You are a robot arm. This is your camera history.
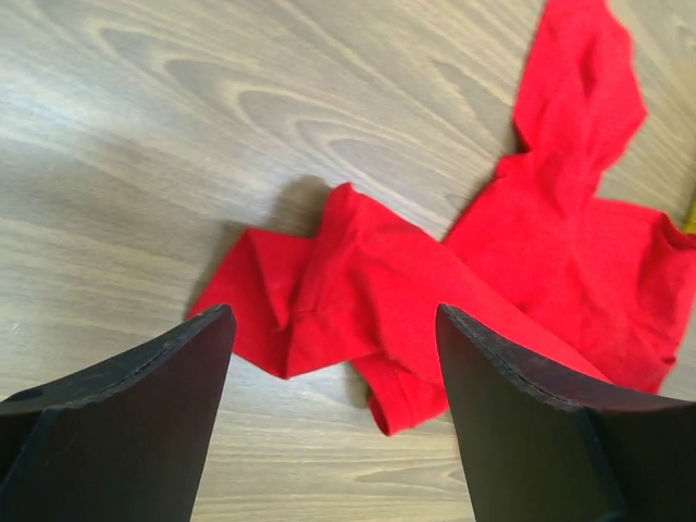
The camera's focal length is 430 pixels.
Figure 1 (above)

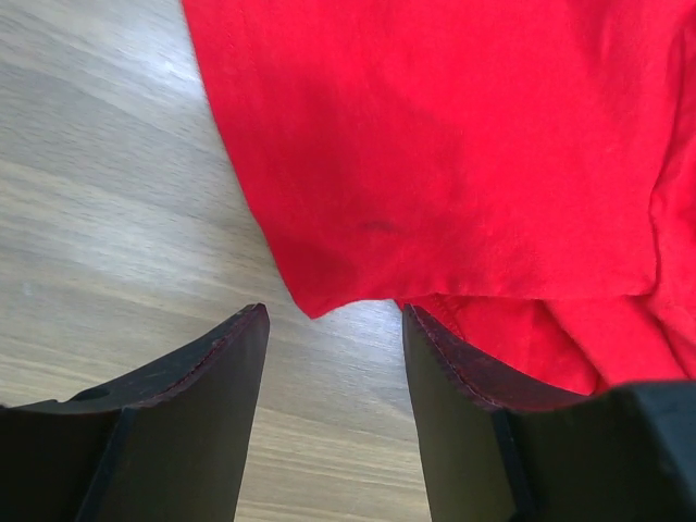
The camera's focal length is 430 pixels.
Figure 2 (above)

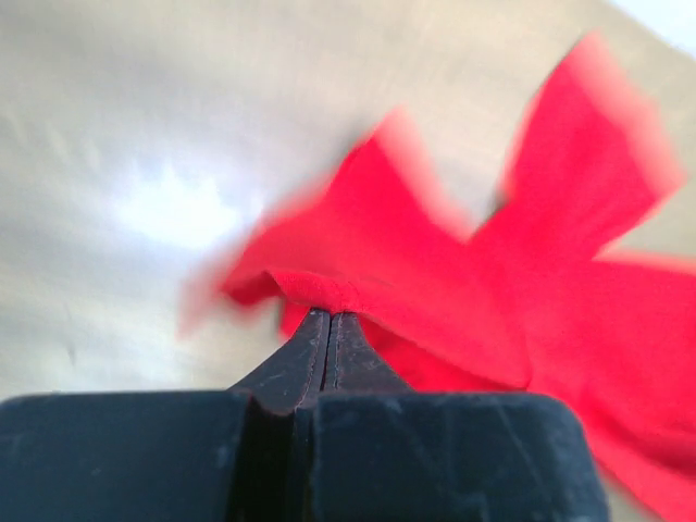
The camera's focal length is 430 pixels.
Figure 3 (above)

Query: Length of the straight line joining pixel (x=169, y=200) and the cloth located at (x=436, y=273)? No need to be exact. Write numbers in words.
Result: twenty centimetres
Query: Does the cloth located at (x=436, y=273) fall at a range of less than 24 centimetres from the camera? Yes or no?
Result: no
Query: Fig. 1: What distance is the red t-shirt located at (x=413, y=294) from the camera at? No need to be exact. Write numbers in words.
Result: twenty-five centimetres
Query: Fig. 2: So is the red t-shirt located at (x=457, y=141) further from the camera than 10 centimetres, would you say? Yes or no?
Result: yes
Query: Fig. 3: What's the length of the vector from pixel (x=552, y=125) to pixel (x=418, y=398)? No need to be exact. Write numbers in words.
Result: thirty-nine centimetres
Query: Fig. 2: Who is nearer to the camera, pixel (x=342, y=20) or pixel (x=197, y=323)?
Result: pixel (x=342, y=20)
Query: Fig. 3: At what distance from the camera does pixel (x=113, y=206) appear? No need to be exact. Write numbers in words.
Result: twenty-eight centimetres
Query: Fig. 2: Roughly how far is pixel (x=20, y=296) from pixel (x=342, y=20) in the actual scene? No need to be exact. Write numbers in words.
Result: seventeen centimetres
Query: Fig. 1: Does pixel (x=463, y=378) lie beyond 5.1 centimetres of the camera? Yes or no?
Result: yes
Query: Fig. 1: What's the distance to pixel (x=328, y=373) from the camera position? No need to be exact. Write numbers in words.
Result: twenty-eight centimetres
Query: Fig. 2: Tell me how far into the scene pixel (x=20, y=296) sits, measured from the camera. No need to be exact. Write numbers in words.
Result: seventeen centimetres
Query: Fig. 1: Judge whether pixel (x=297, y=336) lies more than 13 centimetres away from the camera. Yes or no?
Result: yes
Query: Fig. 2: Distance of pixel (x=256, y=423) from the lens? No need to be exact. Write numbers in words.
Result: twenty-one centimetres
